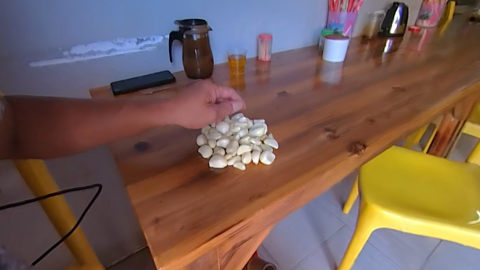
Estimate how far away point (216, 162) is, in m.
0.373
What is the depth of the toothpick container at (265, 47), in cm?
86.4
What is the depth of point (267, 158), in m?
0.376
